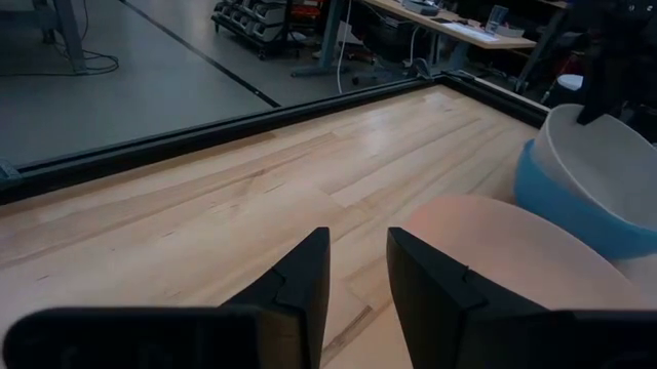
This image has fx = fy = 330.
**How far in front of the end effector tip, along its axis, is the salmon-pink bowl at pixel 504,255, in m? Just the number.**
0.166

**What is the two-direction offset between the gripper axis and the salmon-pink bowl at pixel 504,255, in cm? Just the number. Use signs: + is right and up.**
(14.8, -10.6)

